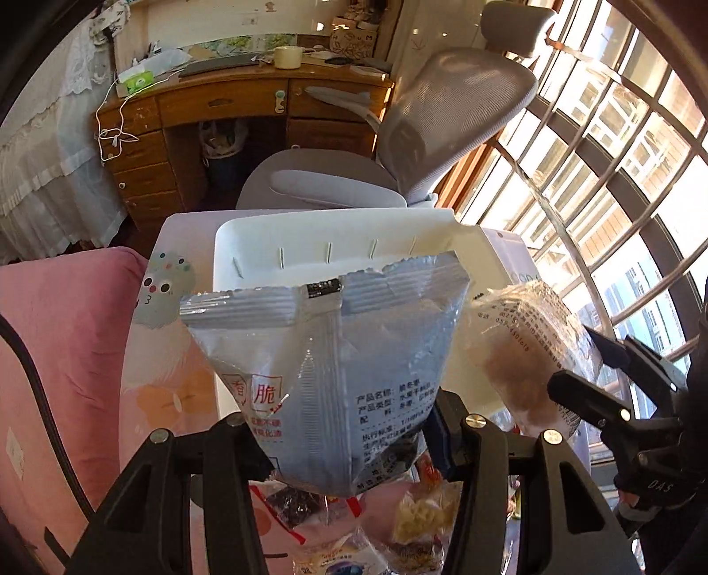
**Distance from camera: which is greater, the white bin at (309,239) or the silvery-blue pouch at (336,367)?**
the white bin

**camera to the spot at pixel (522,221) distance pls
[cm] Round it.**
approximately 59 cm

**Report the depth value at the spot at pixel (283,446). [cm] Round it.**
approximately 6 cm

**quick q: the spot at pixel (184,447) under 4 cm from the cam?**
no

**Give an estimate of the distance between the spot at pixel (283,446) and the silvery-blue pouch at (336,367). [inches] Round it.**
approximately 1 in

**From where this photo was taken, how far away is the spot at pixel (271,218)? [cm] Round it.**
approximately 27 cm

